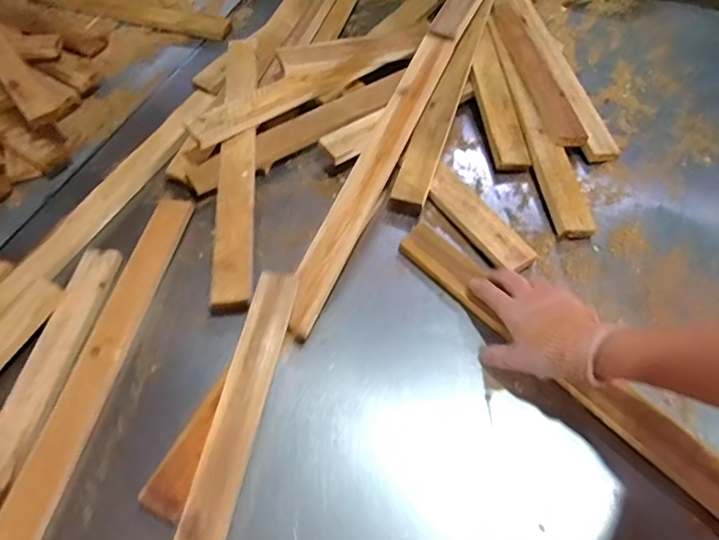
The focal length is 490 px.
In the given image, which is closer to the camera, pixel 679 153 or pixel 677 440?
pixel 677 440

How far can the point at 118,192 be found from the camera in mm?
771

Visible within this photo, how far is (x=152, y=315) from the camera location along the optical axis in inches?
26.22

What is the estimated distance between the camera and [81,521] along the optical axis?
54.1 centimetres

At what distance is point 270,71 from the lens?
0.90m

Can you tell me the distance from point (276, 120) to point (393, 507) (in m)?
0.61

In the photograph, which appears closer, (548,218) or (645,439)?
(645,439)

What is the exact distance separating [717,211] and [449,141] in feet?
1.36

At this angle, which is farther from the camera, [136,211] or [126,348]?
[136,211]

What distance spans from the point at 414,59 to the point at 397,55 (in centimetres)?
10.2

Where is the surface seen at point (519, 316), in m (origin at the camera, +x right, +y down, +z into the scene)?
(0.183, 0.053, 0.566)

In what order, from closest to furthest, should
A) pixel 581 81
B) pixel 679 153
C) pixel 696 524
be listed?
pixel 696 524
pixel 679 153
pixel 581 81

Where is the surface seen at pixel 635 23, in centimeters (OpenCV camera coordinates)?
(56.0, -50.1, 100.7)

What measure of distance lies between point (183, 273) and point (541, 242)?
0.52 meters

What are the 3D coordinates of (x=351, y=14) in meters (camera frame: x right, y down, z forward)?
(-0.018, -0.537, 1.041)

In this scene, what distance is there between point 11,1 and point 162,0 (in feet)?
1.17

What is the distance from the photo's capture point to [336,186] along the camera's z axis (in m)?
0.78

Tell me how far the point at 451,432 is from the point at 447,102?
51.5 centimetres

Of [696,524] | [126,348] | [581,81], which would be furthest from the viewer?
[581,81]

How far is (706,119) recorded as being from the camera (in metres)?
0.86

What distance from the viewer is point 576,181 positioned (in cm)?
76.6

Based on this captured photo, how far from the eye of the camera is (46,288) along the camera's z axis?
67.3 centimetres

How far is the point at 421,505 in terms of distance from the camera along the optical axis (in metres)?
0.54
